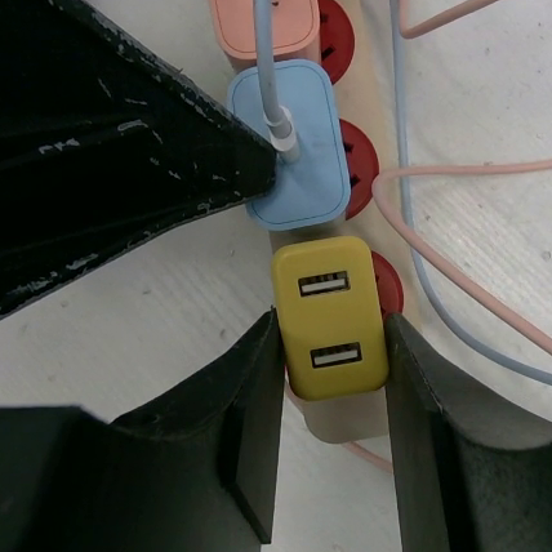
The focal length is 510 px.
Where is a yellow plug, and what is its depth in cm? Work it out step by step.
Location: (332, 326)
Edge pixels: (317, 240), (343, 395)
Apparent span = sqrt((343 - 317)^2 + (395 - 240)^2) = 157 px
True span: about 3.9 cm
Distance from the camera = focal length * true span / apparent span = 510 * 3.9 / 157 = 12.7 cm
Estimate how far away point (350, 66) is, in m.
0.174
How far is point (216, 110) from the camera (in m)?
0.102
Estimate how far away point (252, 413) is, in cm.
9.1
